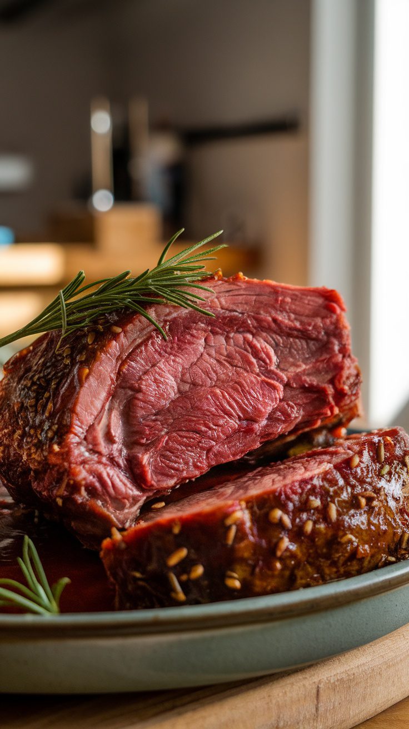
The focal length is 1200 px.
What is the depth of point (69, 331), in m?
1.789
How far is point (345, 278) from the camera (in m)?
3.267
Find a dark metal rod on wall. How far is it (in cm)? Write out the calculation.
Pixel: (240, 130)
Edges: (182, 137), (299, 123)
Span in the image = sqrt((299 - 182)^2 + (137 - 123)^2) = 118 px
Physical span: about 35.0 cm
Depth = focal length * physical span / span in the image = 1200 * 35.0 / 118 = 355.9 cm
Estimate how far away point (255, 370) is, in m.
1.815
